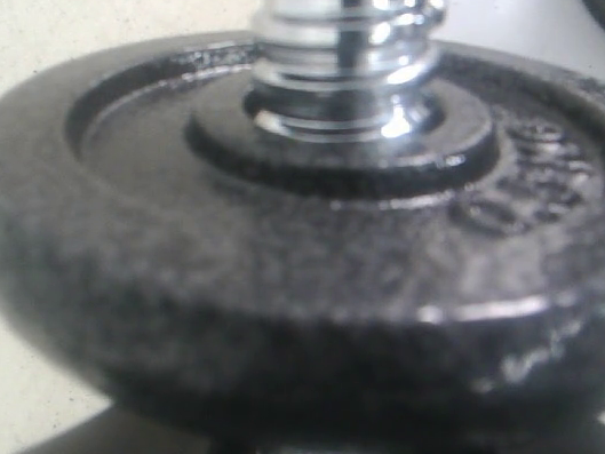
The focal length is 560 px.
| distance camera to the spot at (x=9, y=389) | 0.21m |
| the spot at (x=36, y=405) distance from lens | 0.21m |
| closer one (the spot at (x=180, y=17), the spot at (x=130, y=445)) | the spot at (x=130, y=445) |
| d(the spot at (x=9, y=389), the spot at (x=480, y=37)) | 0.22m |
